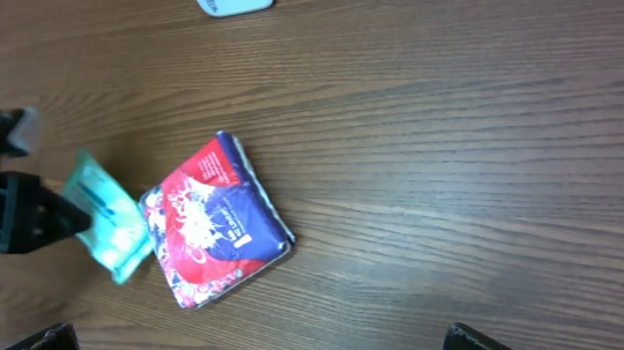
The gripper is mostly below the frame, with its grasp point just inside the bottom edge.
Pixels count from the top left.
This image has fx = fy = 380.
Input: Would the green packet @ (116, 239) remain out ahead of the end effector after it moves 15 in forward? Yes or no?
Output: No.
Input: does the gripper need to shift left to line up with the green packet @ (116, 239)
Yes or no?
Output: Yes.
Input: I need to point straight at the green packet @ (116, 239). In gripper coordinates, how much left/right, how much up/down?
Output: 6.2 in to the left; 5.3 in down.
